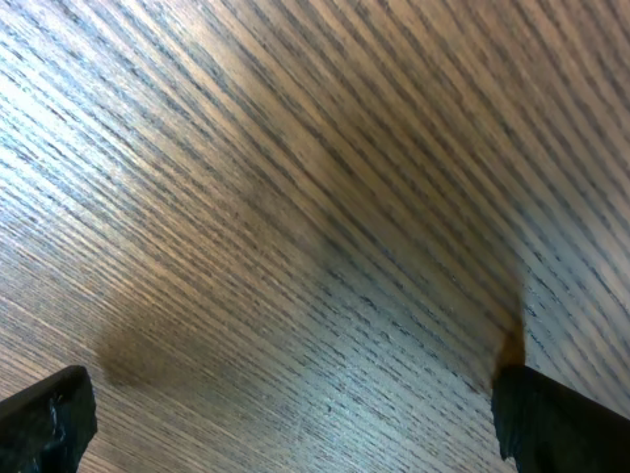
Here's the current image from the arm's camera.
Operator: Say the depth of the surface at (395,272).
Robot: 3.4 inches
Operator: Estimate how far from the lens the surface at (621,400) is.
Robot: 4.1 inches
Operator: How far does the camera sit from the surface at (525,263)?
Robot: 3.4 inches
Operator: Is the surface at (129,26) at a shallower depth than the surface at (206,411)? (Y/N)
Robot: Y
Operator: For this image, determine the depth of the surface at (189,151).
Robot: 3.0 inches
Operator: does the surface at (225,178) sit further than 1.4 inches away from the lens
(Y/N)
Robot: Y
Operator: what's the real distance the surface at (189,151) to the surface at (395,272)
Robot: 1.8 inches
